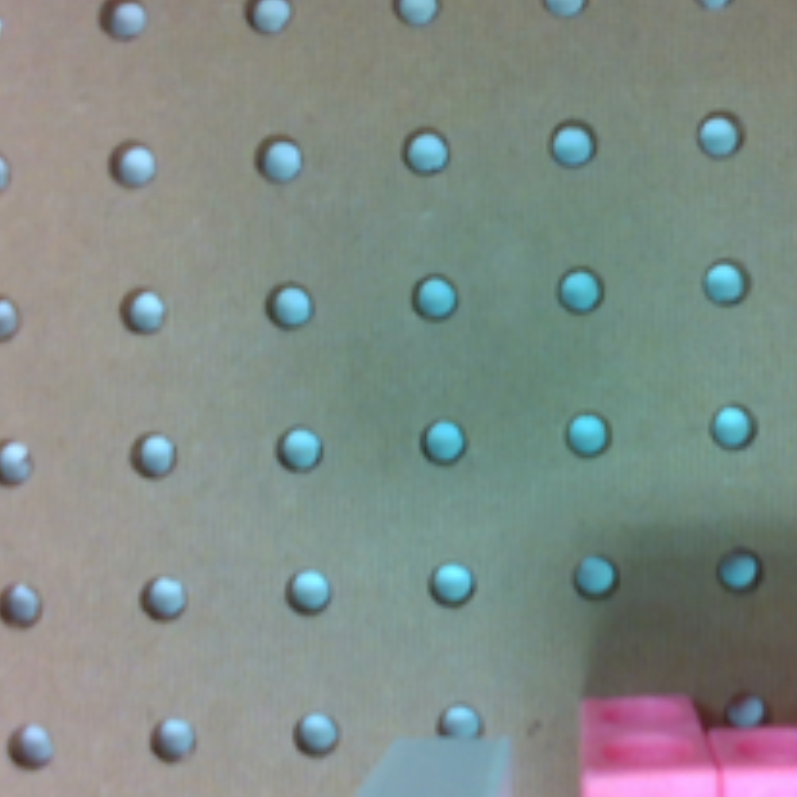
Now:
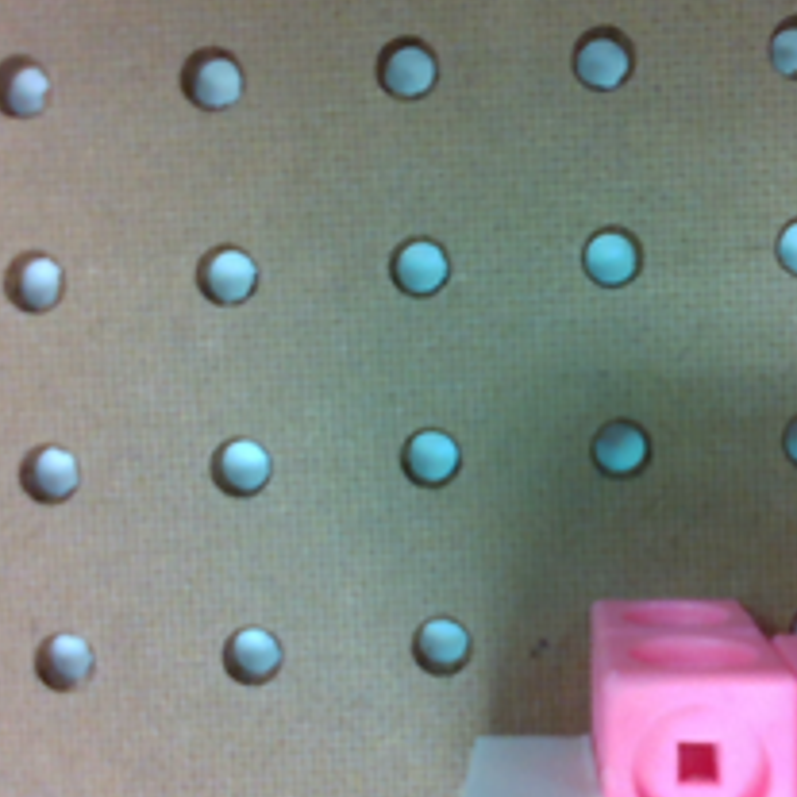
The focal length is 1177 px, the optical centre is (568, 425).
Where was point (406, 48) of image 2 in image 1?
[433, 278]
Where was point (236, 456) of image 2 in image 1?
[304, 582]
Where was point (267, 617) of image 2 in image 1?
[327, 706]
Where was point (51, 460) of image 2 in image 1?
[164, 586]
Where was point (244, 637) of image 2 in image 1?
[309, 720]
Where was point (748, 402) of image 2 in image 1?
[691, 543]
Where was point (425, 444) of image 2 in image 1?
[447, 574]
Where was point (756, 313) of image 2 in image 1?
[696, 477]
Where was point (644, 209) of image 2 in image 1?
[612, 399]
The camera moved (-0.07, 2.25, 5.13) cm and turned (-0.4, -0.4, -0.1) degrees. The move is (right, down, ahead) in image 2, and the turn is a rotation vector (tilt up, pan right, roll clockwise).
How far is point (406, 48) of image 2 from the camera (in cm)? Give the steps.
In image 1: (433, 278)
Lens distortion: small
Corrected for the turn = (433, 278) rotated by (0.4, 0.4, 0.1) degrees = (441, 270)
Parallax in y = 270 - 48 = 222 px
Pixels from centre = 270 - 425 = -155 px
Depth = (focal length * move down - pixels from centre * move ahead) / parallax = (1177 * 2.25 - (-155) * 5.13) / 222 = (2648.25 - (-795.15)) / 222 = 3443.4 / 222 = 15.5 cm
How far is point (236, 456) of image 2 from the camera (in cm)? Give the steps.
In image 1: (304, 582)
Lens distortion: small
Corrected for the turn = (304, 582) rotated by (0.4, 0.4, 0.1) degrees = (313, 573)
Parallax in y = 573 - 456 = 117 px
Pixels from centre = 573 - 425 = 148 px
Depth = (focal length * move down - pixels from centre * move ahead) / parallax = (1177 * 2.25 - 148 * 5.13) / 117 = (2648.25 - 759.24) / 117 = 1889.01 / 117 = 16.1 cm
